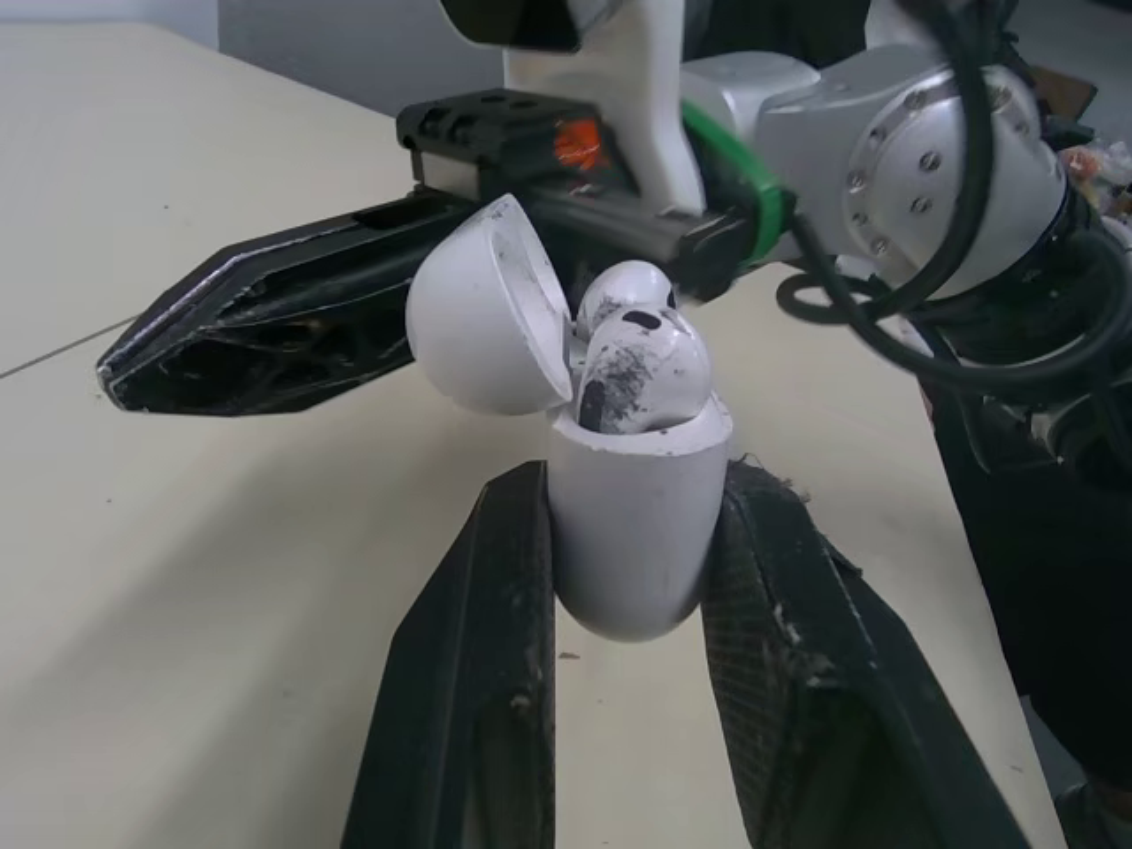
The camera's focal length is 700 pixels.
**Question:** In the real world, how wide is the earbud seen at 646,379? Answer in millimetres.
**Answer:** ~13 mm

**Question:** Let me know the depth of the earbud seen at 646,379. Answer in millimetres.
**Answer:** ~72 mm

